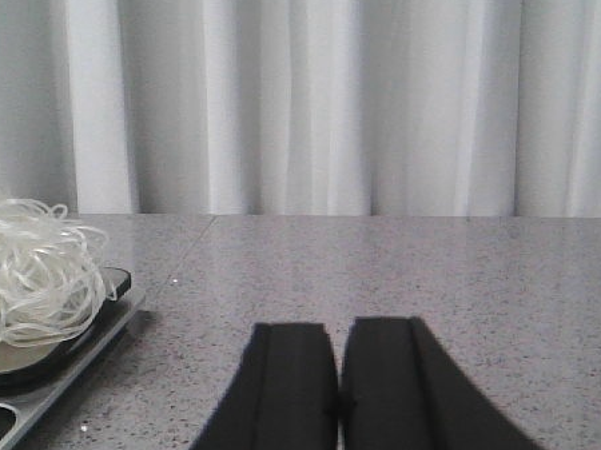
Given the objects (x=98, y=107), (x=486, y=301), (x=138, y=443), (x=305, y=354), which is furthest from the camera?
(x=98, y=107)

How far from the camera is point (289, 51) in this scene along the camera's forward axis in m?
0.72

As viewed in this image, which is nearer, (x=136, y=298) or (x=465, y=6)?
(x=136, y=298)

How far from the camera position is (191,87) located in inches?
29.32

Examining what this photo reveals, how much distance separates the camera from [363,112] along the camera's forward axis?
2.357ft

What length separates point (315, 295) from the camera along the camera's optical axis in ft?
1.68

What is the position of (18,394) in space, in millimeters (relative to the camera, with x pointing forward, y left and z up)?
(338, 139, -83)

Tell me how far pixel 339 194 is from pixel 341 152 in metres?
0.05

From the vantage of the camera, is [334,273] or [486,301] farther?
[334,273]

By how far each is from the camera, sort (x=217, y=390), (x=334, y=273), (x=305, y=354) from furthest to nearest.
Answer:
(x=334, y=273) > (x=217, y=390) > (x=305, y=354)

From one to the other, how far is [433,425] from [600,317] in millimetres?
438

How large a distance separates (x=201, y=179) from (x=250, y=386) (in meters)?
0.70

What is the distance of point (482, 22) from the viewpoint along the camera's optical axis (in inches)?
25.92

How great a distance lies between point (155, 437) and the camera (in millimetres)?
340

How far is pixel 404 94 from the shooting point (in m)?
0.72

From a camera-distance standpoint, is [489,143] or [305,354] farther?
[489,143]

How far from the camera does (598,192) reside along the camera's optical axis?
0.71 m

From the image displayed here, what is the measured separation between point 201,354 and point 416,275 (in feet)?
0.68

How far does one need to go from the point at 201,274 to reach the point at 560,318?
11.19 inches

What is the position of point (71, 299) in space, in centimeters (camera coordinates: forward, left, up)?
(38.9, 13.2, -4.3)

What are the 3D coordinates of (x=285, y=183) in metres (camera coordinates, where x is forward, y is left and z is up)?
(0.762, 0.018, 0.048)

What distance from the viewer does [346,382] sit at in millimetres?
95

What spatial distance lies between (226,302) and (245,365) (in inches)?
16.25
